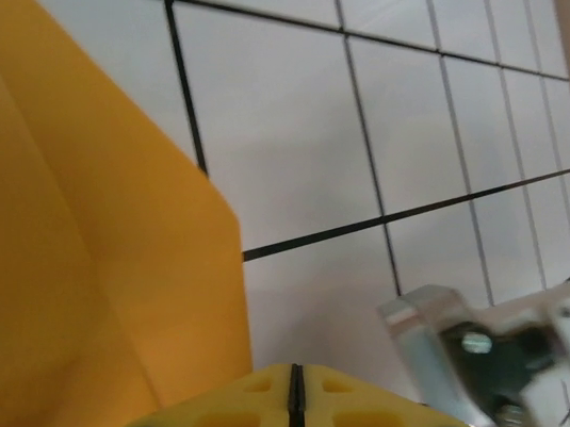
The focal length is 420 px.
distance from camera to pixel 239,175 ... 16.6 cm
